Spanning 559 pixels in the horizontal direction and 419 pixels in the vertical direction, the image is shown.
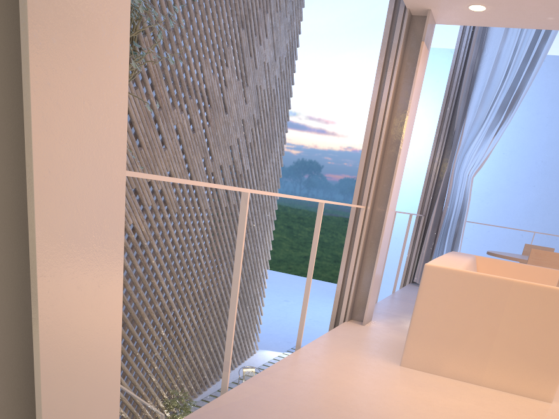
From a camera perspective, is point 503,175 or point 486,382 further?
point 503,175

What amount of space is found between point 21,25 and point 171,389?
3.92m

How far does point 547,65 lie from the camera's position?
31.5 feet

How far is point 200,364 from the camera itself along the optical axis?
15.3ft

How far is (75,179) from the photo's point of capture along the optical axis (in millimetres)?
638

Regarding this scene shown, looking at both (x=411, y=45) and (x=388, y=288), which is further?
(x=388, y=288)

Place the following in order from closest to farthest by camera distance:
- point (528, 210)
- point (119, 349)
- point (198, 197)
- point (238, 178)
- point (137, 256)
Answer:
1. point (119, 349)
2. point (137, 256)
3. point (198, 197)
4. point (238, 178)
5. point (528, 210)

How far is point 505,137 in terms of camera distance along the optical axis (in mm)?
9742

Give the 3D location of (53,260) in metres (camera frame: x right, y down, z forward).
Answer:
(-0.25, 0.05, 0.61)

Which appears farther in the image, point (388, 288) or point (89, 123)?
point (388, 288)

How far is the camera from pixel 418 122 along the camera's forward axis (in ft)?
33.8

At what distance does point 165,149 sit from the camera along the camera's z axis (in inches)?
148

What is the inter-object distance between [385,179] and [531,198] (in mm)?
8080

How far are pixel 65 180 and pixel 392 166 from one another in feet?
6.19

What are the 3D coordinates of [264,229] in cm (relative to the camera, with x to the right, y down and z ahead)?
(-16, 22, 609)

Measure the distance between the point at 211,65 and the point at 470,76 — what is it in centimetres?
179

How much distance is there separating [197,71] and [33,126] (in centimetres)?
366

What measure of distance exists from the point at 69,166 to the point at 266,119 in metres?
5.08

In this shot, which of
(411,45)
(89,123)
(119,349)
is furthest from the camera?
(411,45)

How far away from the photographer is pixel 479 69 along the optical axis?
4027 millimetres

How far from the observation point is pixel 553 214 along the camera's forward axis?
9.36m

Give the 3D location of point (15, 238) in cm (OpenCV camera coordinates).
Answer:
(-32, 3, 66)

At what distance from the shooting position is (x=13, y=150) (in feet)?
2.17
